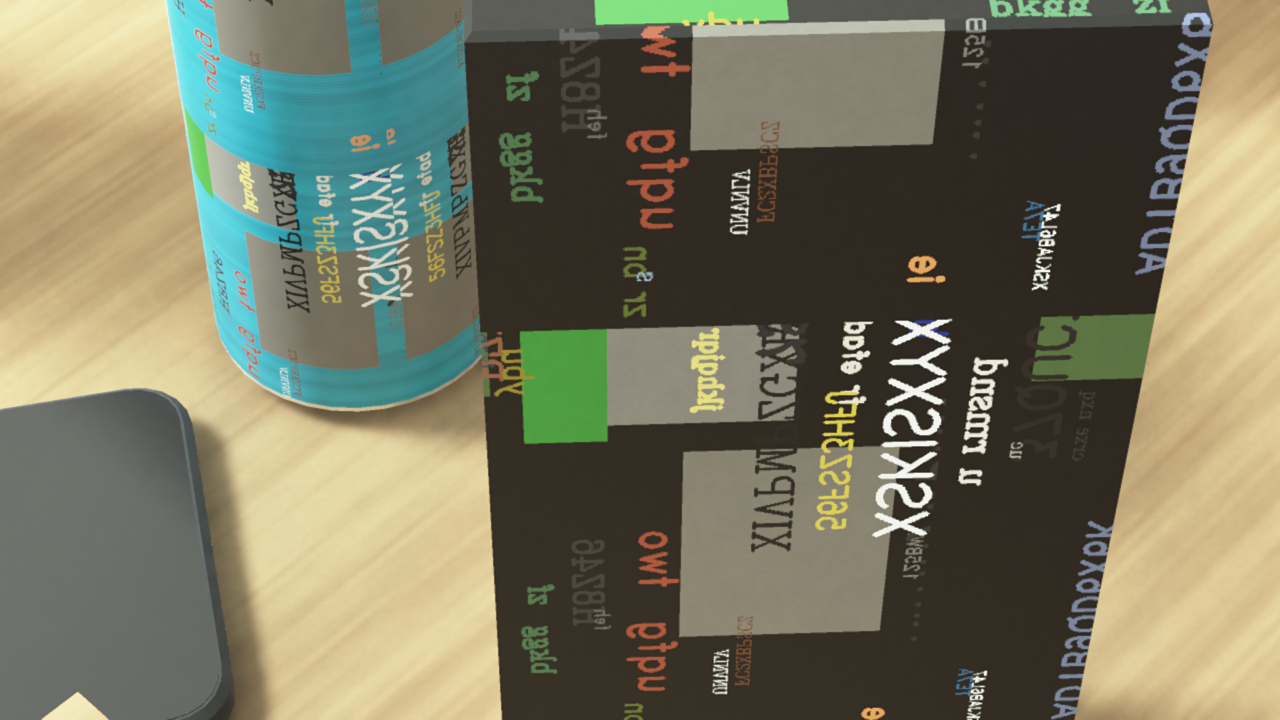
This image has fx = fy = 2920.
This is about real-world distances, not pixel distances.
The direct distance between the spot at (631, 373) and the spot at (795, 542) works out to 3.7 centimetres.
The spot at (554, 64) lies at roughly 28.9 centimetres from the camera.
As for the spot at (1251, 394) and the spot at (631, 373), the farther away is the spot at (1251, 394).
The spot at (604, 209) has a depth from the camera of 30.4 centimetres.
